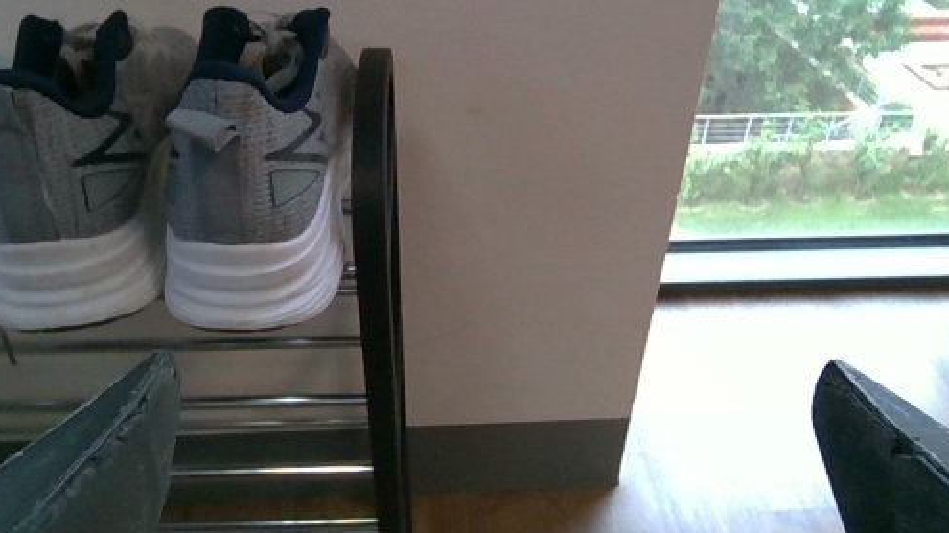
<question>How far is the racked sneaker seen at (257, 175) from the end of the gripper fingers?</question>
<answer>approx. 26.5 cm</answer>
